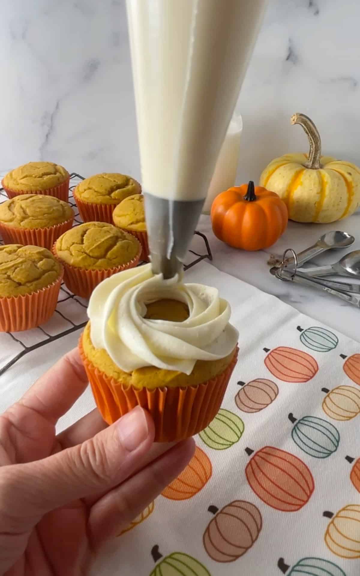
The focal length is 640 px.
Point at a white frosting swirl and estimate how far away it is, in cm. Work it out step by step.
Pixel: (159, 334)
Opposite edges: (87, 310), (237, 336)
Apparent span = sqrt((237 - 87)^2 + (336 - 310)^2) = 152 px
Physical span ≈ 6.7 cm
Distance = focal length * physical span / apparent span = 640 * 6.7 / 152 = 28.2 cm
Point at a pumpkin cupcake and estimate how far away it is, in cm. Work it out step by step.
Pixel: (159, 350)
Opposite edges: (112, 276), (205, 426)
Apparent span = sqrt((205 - 112)^2 + (426 - 276)^2) = 176 px
Physical span ≈ 7.9 cm
Distance = focal length * physical span / apparent span = 640 * 7.9 / 176 = 28.7 cm
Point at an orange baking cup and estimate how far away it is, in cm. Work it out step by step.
Pixel: (160, 401)
Opposite edges: (93, 393), (218, 408)
Apparent span = sqrt((218 - 93)^2 + (408 - 393)^2) = 126 px
Physical span ≈ 5.9 cm
Distance = focal length * physical span / apparent span = 640 * 5.9 / 126 = 30.0 cm
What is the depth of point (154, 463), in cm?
32.8
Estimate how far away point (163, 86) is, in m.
0.196
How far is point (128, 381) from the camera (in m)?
0.283
